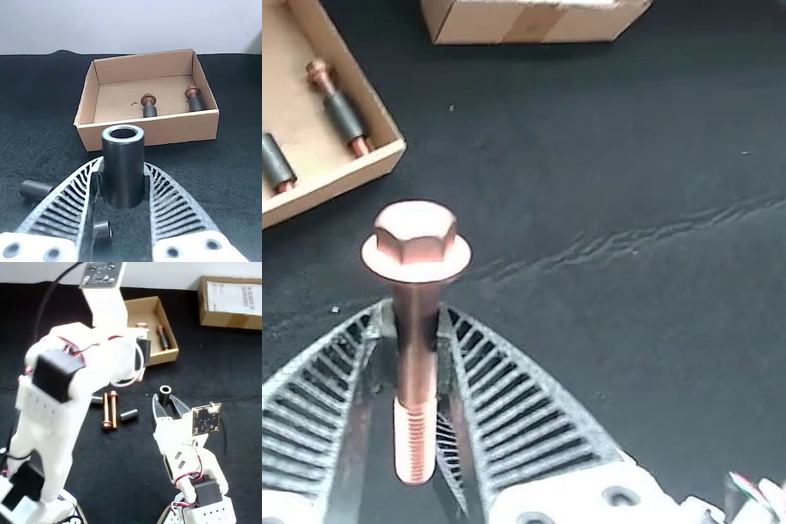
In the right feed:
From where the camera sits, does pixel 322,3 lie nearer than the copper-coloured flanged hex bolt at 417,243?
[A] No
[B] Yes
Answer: A
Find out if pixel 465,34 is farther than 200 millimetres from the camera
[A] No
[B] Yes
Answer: B
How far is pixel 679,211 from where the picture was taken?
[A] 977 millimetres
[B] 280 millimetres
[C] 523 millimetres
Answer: C
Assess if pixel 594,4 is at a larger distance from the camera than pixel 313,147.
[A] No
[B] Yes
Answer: B
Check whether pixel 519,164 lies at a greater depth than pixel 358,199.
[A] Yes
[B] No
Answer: A
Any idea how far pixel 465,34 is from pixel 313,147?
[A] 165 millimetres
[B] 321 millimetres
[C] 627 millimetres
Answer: A
